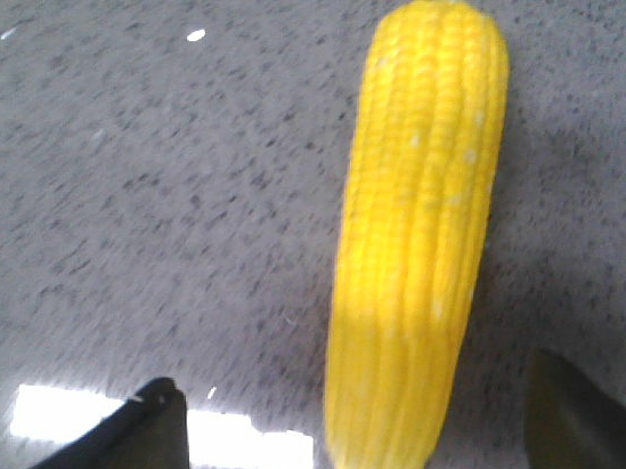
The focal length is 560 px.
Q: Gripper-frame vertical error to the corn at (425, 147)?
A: Up: 42 mm
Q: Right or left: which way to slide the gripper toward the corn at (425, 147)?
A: Right
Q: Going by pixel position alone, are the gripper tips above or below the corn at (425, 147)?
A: Below
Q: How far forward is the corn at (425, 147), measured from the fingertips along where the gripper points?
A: 82 mm
